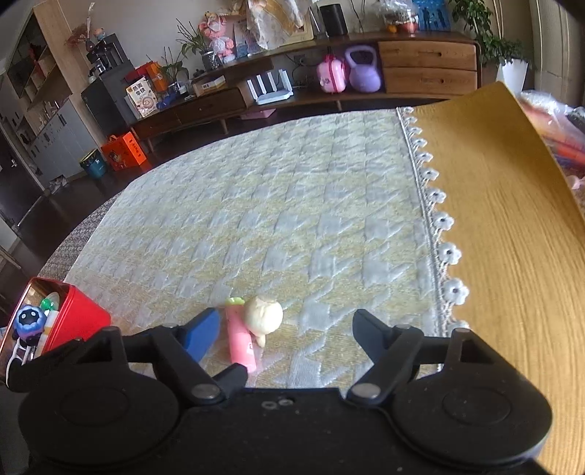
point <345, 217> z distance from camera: 25 cm
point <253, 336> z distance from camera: 19 cm
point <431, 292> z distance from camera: 17 cm
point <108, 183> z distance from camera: 208 cm
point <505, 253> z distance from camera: 17 cm
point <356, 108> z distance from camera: 140 cm
